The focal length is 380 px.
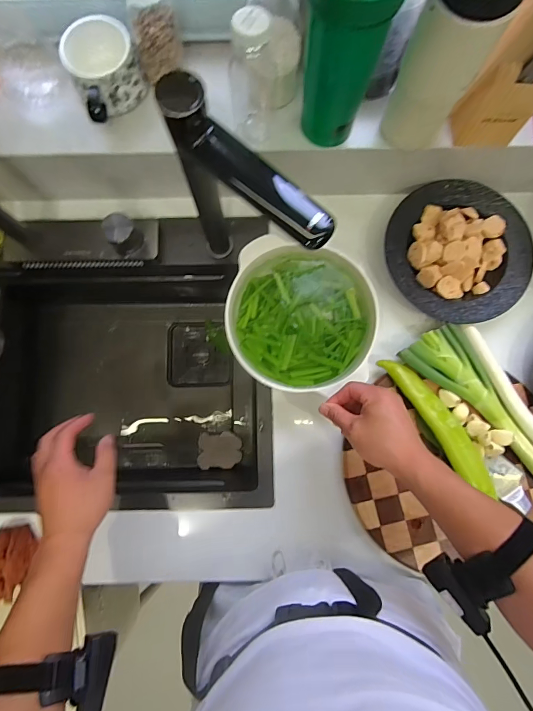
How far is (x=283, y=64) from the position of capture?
46.4 cm

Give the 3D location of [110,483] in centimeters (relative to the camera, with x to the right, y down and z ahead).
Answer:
(-18.0, 14.7, 43.8)

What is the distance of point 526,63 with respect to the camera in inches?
15.71

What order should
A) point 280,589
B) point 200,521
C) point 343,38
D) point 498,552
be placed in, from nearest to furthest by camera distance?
point 498,552 → point 343,38 → point 280,589 → point 200,521

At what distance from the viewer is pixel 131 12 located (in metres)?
0.445

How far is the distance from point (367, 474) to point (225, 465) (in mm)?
308

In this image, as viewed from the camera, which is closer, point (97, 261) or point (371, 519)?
point (371, 519)

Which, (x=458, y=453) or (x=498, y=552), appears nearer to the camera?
(x=498, y=552)

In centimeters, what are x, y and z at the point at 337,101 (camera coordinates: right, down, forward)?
(8.6, -30.6, 45.9)

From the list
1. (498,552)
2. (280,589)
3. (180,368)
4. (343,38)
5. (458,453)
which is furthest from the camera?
(180,368)

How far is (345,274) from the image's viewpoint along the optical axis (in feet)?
1.834

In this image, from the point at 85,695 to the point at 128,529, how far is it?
0.692 feet

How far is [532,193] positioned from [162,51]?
1.913 feet

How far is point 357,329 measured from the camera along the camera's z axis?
1.820 ft

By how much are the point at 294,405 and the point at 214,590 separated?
0.934 ft

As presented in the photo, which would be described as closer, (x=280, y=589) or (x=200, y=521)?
(x=280, y=589)

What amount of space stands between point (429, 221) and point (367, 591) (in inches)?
20.06

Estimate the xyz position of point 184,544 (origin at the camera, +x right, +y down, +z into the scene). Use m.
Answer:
(-0.123, 0.284, 0.571)

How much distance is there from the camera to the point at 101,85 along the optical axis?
18.60 inches

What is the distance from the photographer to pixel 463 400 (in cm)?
55.0

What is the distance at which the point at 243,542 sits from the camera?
565mm

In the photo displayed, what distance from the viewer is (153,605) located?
896 millimetres

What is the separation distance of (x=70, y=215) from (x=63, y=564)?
1.688 feet
